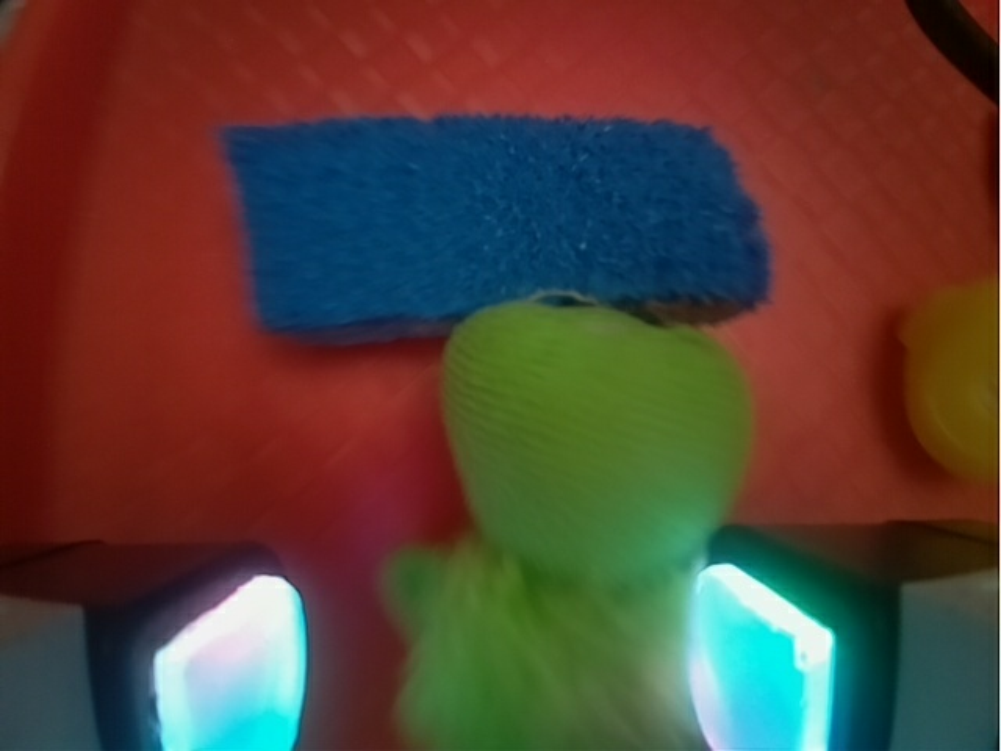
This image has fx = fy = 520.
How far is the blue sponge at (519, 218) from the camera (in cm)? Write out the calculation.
True size ~ 6.9 cm
Edges: (245, 238), (752, 202)
Size in the image = sqrt((752 - 245)**2 + (238 - 202)**2) = 508 px
Depth = focal length * true size / size in the image = 520 * 6.9 / 508 = 7.1 cm
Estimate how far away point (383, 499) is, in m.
0.084
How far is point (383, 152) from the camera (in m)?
0.070
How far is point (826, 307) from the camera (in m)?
0.087
